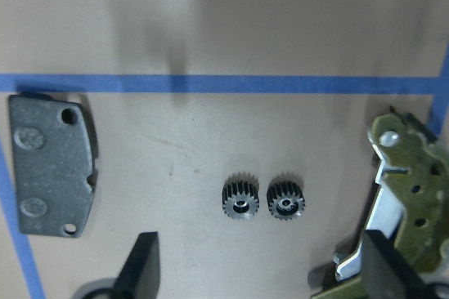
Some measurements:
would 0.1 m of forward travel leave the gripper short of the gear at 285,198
nope
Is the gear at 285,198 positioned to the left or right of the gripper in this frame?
right
